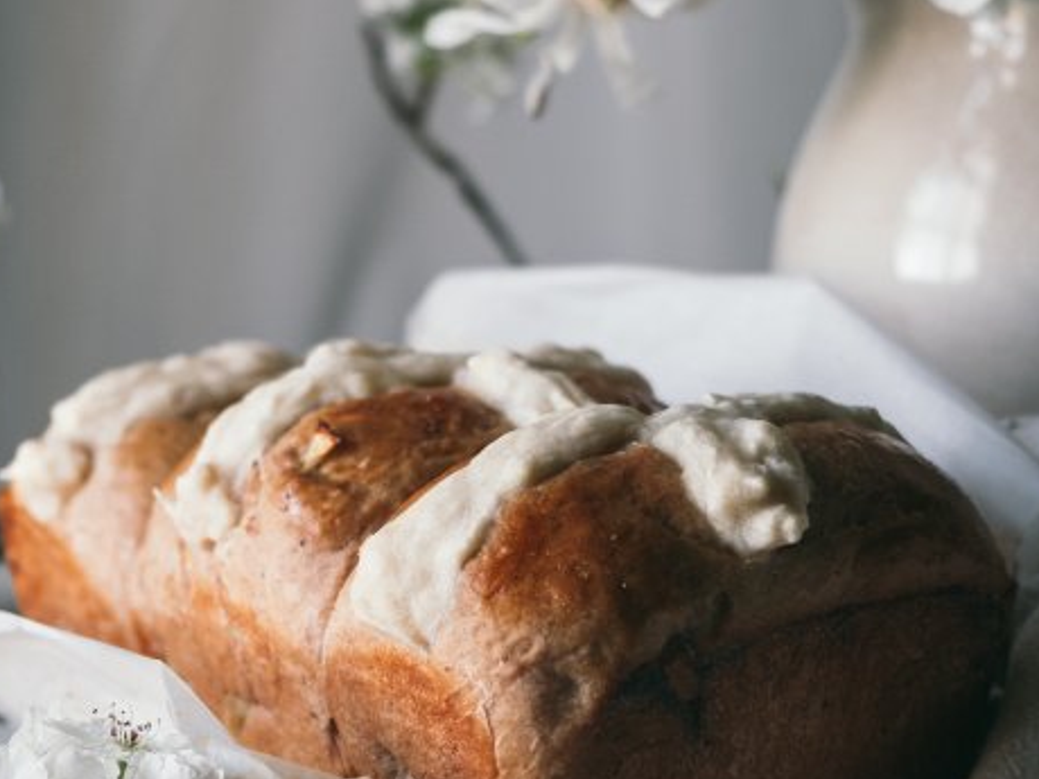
Question: distance the loaf of bread seen at column 543, row 635 and point column 109, row 493
Round it.
Answer: 19 centimeters

Question: I'd like the distance from the camera to the loaf of bread. Round it.
Answer: 52 centimeters

Question: What's the 3D distance point column 888, row 373 to point column 963, row 152? Round it.
Answer: 7 centimeters

Question: Along the viewing direction, how far away is point column 963, row 152? Round it.
Answer: 73 centimeters

Question: depth from camera for point column 949, row 405
Round it.
Answer: 68 centimeters

Question: Need depth of point column 888, row 373 from the camera. Round it.
Answer: 69 centimeters

Question: What's the depth to point column 109, row 493? Round it.
Answer: 68 centimeters

